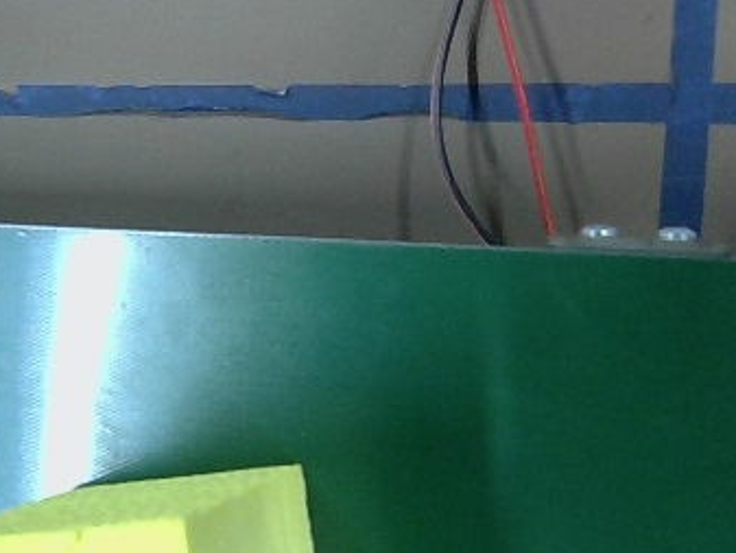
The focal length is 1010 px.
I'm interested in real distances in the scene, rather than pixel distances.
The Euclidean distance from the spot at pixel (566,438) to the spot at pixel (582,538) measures 20 millimeters.
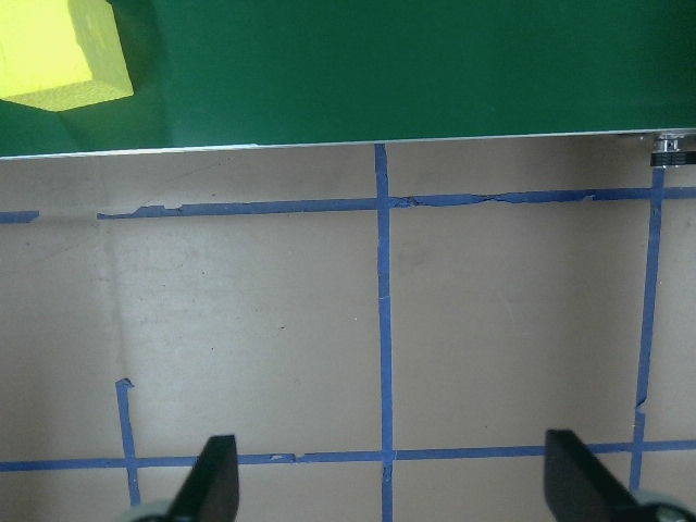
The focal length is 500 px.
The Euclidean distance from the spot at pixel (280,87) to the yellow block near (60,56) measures 138 millimeters.
